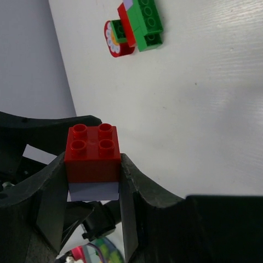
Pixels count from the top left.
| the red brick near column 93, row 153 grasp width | 1.3 inches |
